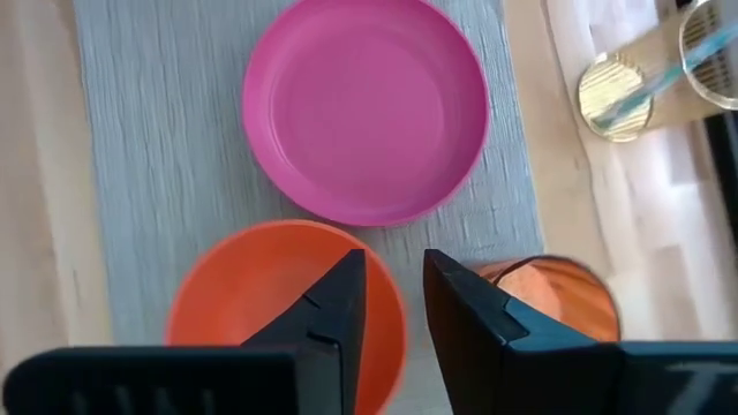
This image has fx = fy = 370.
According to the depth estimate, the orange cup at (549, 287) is 25.5 cm from the camera.
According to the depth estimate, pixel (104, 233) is 29.0 cm from the camera.
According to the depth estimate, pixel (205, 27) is 31.0 cm from the camera.
